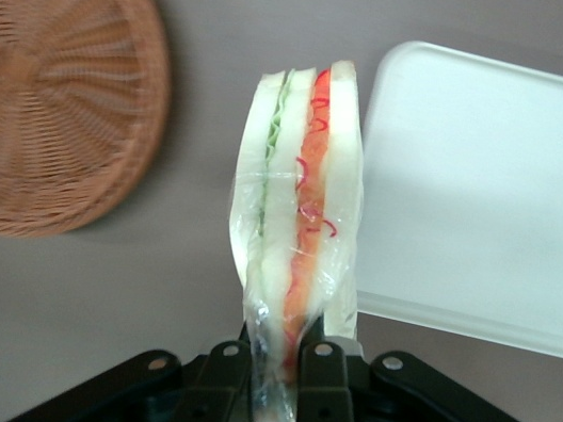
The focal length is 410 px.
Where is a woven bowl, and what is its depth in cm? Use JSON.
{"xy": [73, 64], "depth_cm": 37.0}
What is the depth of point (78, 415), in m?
0.090
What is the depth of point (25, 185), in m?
0.398
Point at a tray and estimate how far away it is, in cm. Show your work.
Pixel: (511, 226)
Endpoints: (491, 340), (551, 75)
Size in pixels = √((551 − 491)² + (340 − 75)²) = 272 px
Actual size ≈ 27.1 cm
Distance = focal length × actual size / size in pixels = 410 × 27.1 / 272 = 40.8 cm
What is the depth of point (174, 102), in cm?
39.0
